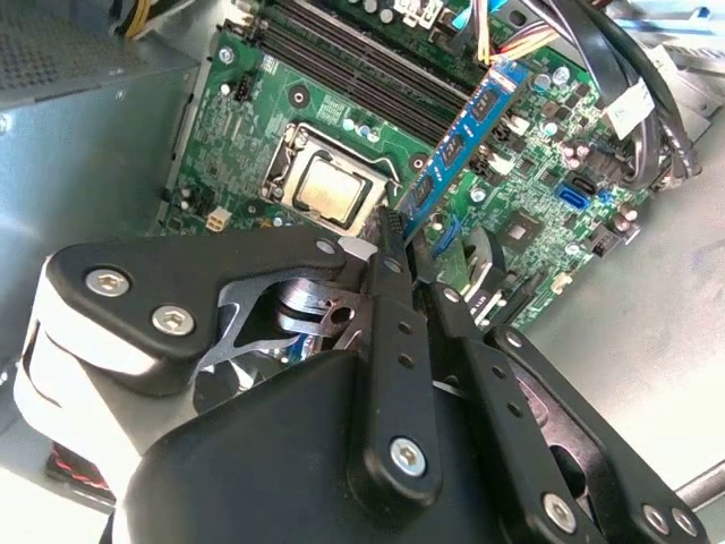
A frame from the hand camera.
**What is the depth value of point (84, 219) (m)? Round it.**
around 0.21 m

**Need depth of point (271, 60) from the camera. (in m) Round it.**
around 0.24 m

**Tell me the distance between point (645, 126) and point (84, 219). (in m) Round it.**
around 0.24 m

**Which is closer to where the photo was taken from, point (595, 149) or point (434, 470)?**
point (434, 470)

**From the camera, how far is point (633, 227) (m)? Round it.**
around 0.24 m

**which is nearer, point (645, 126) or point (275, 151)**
point (645, 126)

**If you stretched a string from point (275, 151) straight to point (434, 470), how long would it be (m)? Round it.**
around 0.22 m

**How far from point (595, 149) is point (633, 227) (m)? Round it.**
around 0.05 m

